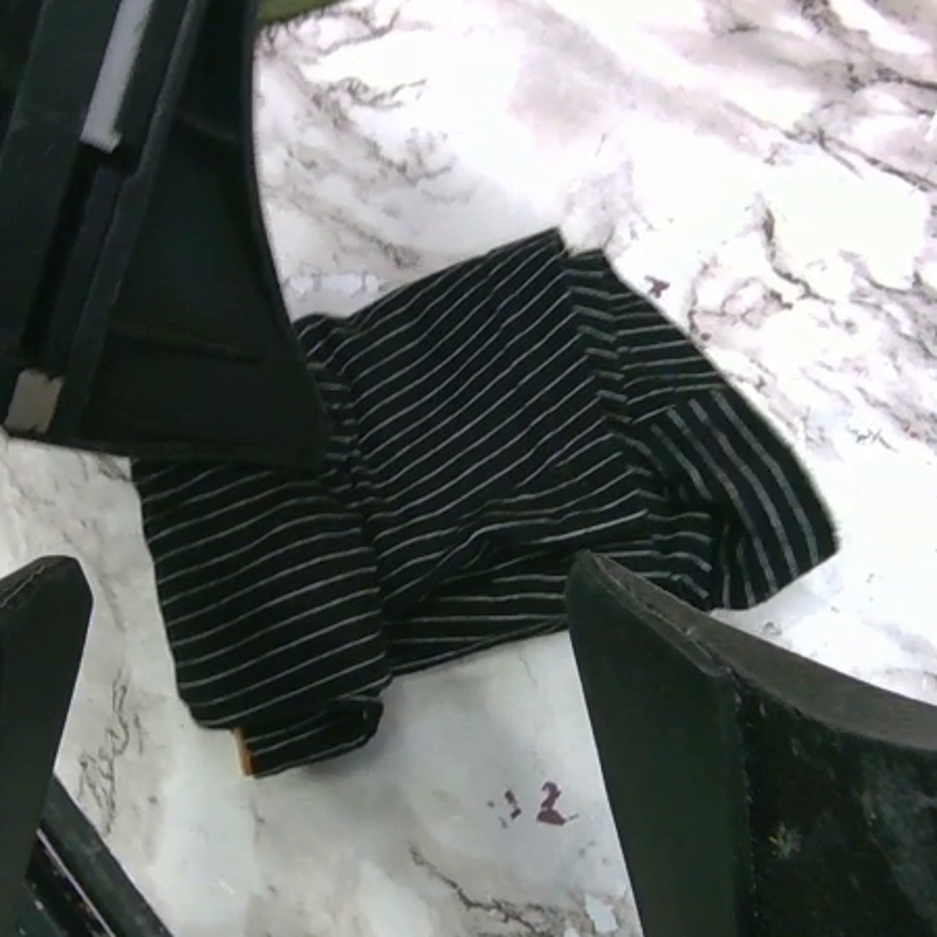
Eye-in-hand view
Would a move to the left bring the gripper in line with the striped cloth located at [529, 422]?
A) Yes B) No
B
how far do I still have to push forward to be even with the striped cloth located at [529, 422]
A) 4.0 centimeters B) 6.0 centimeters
B
